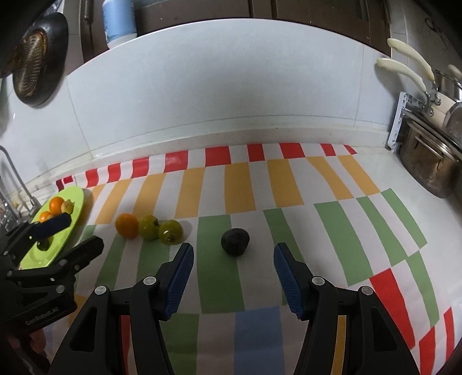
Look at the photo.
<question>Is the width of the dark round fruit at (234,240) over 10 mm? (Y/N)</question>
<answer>Y</answer>
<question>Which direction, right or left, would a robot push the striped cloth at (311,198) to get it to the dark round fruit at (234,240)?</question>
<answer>left</answer>
